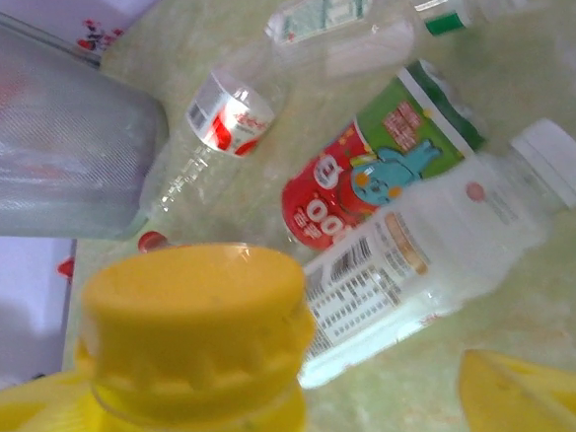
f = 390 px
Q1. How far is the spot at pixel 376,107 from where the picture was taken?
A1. Approximately 21.4 cm.

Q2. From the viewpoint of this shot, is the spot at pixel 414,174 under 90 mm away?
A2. no

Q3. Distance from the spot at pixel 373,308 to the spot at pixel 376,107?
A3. Around 10.9 cm, point to point.

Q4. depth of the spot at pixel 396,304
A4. Its depth is about 19.1 cm.

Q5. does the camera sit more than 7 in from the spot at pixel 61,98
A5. yes

